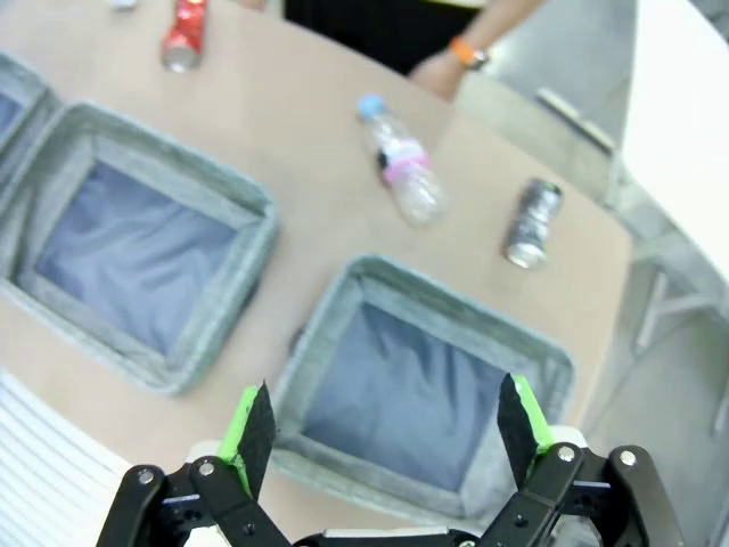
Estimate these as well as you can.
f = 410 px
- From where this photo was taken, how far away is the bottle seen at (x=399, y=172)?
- 45.9 cm.
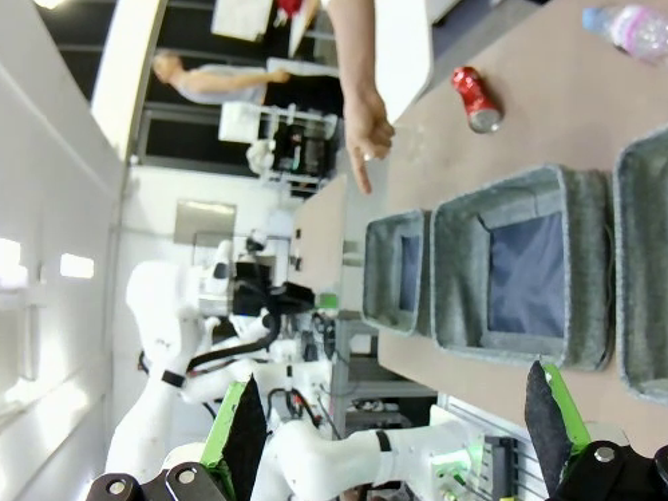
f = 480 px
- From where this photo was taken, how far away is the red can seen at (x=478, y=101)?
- 71.5 cm.
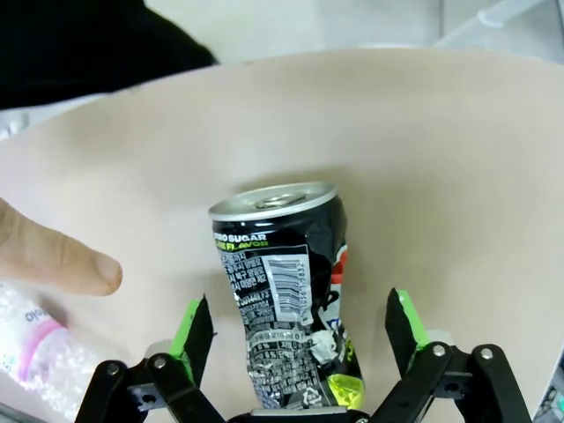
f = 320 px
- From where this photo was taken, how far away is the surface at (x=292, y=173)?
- 14.3 cm.
